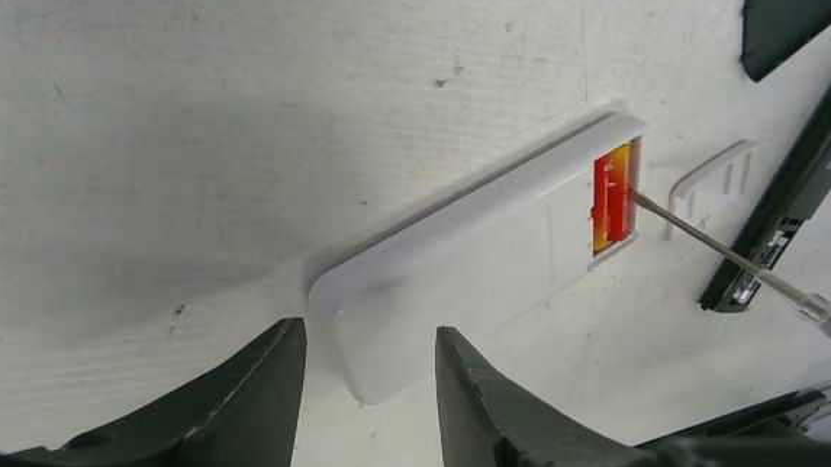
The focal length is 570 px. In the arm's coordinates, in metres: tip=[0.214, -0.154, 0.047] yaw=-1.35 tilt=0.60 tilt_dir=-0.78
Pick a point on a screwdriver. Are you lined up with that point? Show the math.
Screwdriver: pixel (817, 311)
Spot straight below the gripper: (337, 298)
Error right in the picture ≈ 0.142 m
Error up in the picture ≈ -0.015 m
Picture right, in the arm's axes = (cos(yaw), sin(yaw)) = (cos(-1.35), sin(-1.35)) = (0.219, -0.976)
Picture up, in the arm's axes = (-sin(yaw), cos(yaw)) = (0.976, 0.219)
Move = error right * picture right + error up * picture up = 0.142 * (0.219, -0.976) + (-0.015) * (0.976, 0.219) = (0.016, -0.142) m
Goal = tip + move = (0.214, -0.154) + (0.016, -0.142) = (0.230, -0.296) m
Length of the move = sqrt(0.016^2 + (-0.142)^2) = 0.143 m
Lined up (within 0.02 m)? 0.143 >= 0.02, so no
